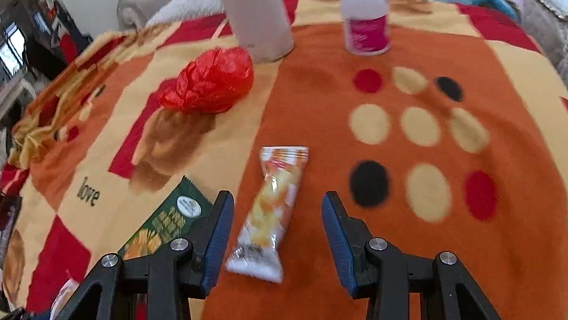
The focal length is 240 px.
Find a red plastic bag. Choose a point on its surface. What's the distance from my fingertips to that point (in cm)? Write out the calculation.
Where the fingertips would meet: at (275, 203), depth ≈ 12.9 cm
Red plastic bag: at (220, 76), depth ≈ 20.4 cm
Forward = object depth - fingertip depth = 20.4 - 12.9 = 7.5 cm
Right of the fingertips ≈ -4.7 cm
Down from the fingertips ≈ -8.9 cm
Total distance = √(forward² + right² + down²) = √(7.5² + (-4.7)² + (-8.9)²) = 12.6 cm
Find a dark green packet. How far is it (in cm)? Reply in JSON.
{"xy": [185, 204], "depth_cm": 16.2}
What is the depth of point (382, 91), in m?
0.190
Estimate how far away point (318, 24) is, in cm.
29.9
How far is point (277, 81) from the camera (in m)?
0.236
